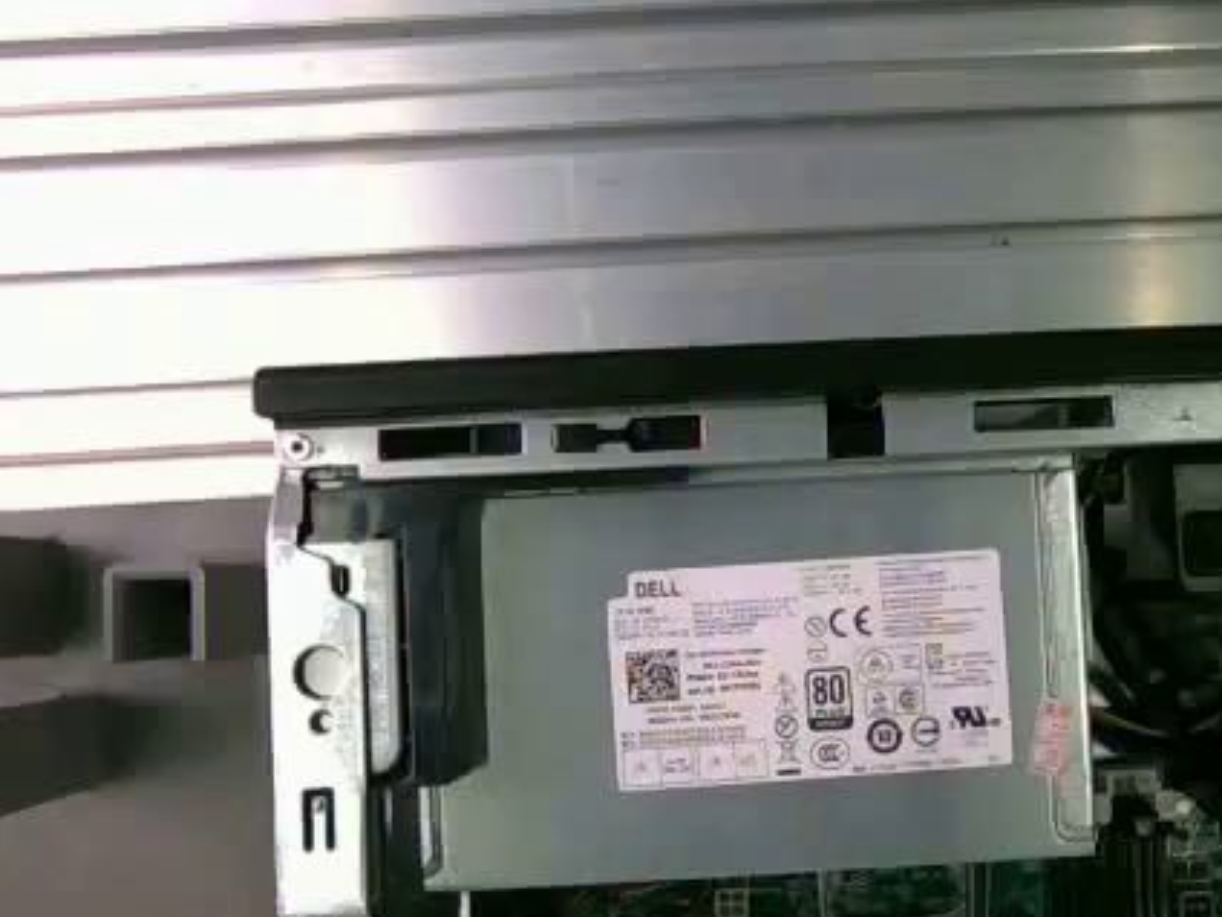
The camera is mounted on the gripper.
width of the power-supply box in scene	8 centimetres.
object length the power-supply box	12 centimetres.
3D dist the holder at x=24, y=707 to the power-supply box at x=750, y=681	25 centimetres.
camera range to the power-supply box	22 centimetres.
